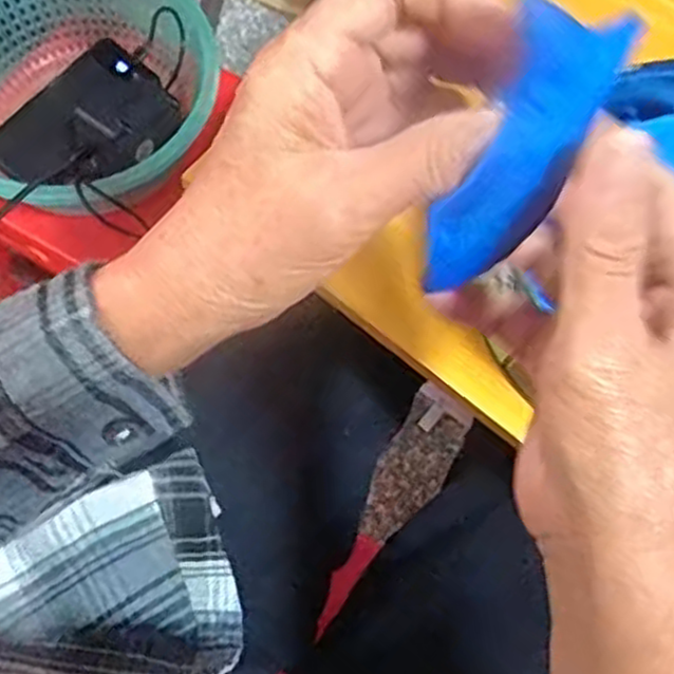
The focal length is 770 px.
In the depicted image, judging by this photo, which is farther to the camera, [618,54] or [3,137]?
[3,137]

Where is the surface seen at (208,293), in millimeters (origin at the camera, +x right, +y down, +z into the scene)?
(-39, -13, 231)

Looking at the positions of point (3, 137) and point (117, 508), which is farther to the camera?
point (3, 137)

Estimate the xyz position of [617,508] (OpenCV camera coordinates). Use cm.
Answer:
(7.7, 4.7, 21.4)

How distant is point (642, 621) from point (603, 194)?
0.389ft

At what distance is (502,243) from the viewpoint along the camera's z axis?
24.9cm

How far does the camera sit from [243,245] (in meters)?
0.22

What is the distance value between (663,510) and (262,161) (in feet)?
0.49

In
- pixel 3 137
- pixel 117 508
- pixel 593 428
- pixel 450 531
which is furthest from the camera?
pixel 3 137

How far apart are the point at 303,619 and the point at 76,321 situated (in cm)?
33.9

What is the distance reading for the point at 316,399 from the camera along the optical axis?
507 millimetres

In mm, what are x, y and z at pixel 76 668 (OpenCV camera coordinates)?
(-127, 161, 372)

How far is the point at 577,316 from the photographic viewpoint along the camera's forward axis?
8.42 inches

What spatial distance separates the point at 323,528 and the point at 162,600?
0.13m

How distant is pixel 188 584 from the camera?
1.387ft

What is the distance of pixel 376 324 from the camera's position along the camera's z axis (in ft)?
1.29

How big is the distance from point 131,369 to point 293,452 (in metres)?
0.27

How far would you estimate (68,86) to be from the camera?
68.2 centimetres

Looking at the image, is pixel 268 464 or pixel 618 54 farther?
pixel 268 464

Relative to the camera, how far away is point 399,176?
220 mm

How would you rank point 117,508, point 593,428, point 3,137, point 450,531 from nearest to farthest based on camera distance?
point 593,428 → point 117,508 → point 450,531 → point 3,137

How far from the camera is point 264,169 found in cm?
21.8

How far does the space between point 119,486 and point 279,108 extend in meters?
0.26
